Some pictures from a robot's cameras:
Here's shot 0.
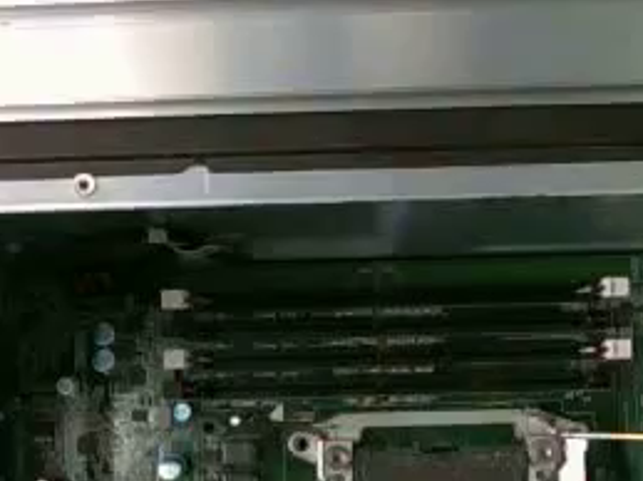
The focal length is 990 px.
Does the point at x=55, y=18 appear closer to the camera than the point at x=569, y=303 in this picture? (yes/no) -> No.
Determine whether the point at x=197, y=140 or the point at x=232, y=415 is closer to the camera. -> point at x=197, y=140
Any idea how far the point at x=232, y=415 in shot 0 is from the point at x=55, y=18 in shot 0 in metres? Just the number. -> 0.171
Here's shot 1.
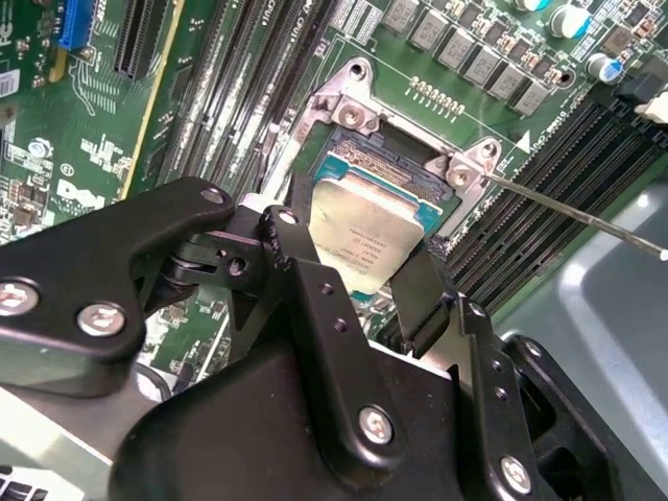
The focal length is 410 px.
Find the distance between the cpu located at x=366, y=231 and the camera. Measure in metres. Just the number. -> 0.146
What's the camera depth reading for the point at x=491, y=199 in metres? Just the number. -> 0.164
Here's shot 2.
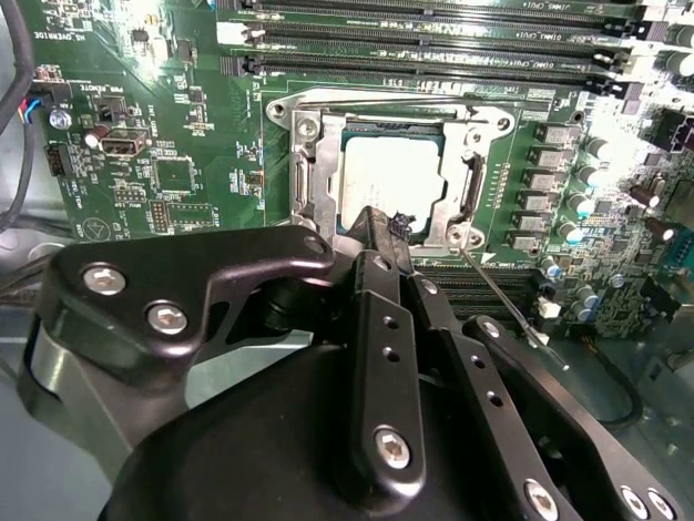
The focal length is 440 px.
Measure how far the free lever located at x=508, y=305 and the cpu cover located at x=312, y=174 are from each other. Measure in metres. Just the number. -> 0.123
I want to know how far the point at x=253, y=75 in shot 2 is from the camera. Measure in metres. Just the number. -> 0.170
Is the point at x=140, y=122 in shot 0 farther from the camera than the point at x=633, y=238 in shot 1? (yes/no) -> Yes.
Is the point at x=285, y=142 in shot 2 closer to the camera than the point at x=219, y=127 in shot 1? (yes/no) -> No.
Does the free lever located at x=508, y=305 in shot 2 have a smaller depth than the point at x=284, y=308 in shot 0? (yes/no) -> Yes.
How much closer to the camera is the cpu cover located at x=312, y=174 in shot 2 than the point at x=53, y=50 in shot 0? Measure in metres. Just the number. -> 0.202
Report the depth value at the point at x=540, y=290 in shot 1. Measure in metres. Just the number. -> 0.187
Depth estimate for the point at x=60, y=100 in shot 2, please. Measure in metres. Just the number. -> 0.172
